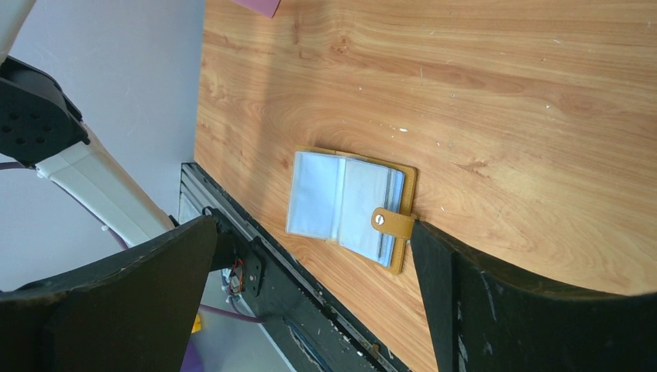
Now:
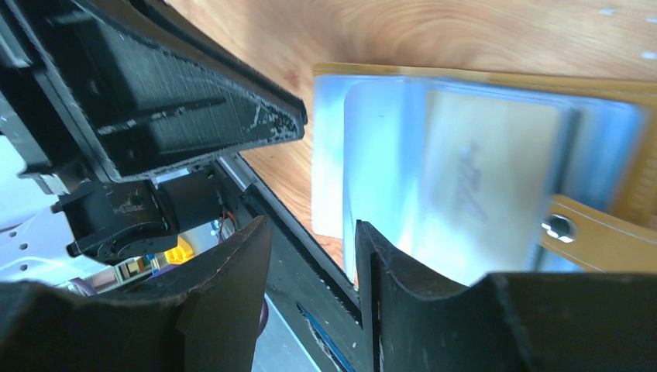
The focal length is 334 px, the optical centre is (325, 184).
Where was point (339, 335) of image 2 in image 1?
[310, 329]
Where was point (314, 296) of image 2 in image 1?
[294, 305]
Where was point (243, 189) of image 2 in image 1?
[251, 240]
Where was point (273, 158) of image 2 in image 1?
[272, 212]
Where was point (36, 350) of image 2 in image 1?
on the gripper
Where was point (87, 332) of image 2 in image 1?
on the gripper
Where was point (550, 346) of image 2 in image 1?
on the gripper
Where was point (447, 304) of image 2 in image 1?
on the gripper
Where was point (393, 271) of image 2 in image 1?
on the gripper
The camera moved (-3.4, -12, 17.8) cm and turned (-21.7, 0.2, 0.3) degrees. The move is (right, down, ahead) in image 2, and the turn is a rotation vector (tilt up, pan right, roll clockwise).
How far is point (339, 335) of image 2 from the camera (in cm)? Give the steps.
Same point in image 1: (310, 329)
Lens distortion: small
Without the rotation = (310, 329) rotated by (21.7, -0.2, -0.3) degrees = (310, 194)
Disparity in y = 194 - 335 = -141 px
Pixels from centre = 194 - 184 = 10 px
Depth = (focal length * move down - pixels from centre * move ahead) / disparity = (334 * (-12) - 10 * 17.8) / (-141) = (-4008 - 178) / (-141) = -4186 / (-141) = 29.7 cm
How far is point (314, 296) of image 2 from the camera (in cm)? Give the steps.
Same point in image 1: (294, 305)
Lens distortion: small
Without the rotation = (294, 305) rotated by (21.7, -0.2, -0.3) degrees = (295, 174)
Disparity in y = 174 - 296 = -122 px
Pixels from centre = 174 - 184 = -10 px
Depth = (focal length * move down - pixels from centre * move ahead) / disparity = (334 * (-12) - (-10) * 17.8) / (-122) = (-4008 - (-178)) / (-122) = -3830 / (-122) = 31.4 cm
